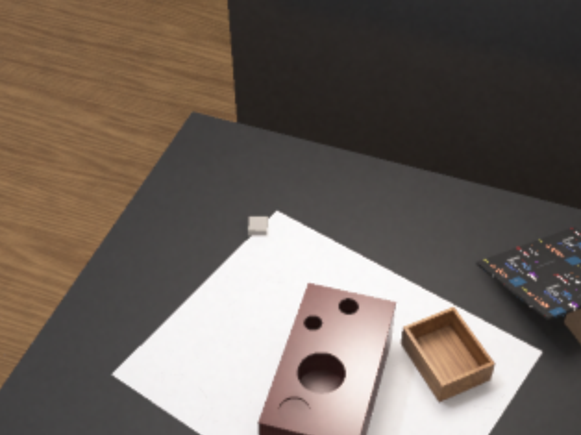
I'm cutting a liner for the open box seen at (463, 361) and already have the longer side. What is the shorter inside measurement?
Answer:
5.5 centimeters
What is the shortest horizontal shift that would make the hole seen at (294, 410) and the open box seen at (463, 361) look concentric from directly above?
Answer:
18.6 centimeters
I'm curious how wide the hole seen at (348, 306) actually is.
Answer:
2.1 centimeters
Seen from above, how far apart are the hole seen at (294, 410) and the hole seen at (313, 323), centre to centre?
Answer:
10.2 centimeters
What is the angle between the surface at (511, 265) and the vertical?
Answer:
68 degrees
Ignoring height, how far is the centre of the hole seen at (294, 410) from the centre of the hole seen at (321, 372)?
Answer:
4.9 centimeters
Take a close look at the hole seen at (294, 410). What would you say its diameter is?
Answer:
3.0 centimeters
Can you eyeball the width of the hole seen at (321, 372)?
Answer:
4.7 centimeters
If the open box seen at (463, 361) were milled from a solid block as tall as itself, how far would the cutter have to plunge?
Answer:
2.8 centimeters
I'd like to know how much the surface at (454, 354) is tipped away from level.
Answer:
1 degree
